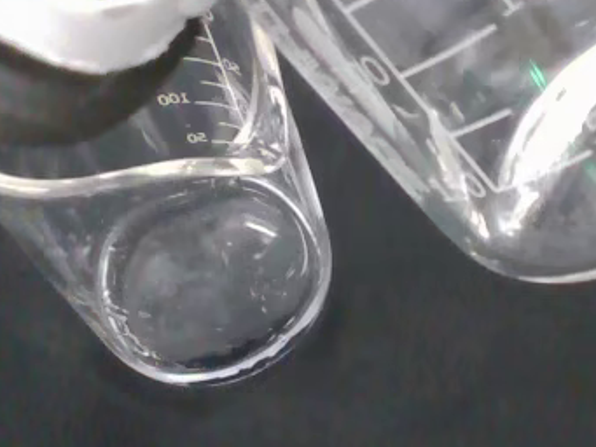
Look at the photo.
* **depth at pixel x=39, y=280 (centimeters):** 29.2
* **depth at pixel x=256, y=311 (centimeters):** 26.8
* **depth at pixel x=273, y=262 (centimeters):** 26.9
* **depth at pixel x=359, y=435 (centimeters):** 25.7
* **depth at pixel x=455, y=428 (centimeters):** 25.4
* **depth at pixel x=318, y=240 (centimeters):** 27.4
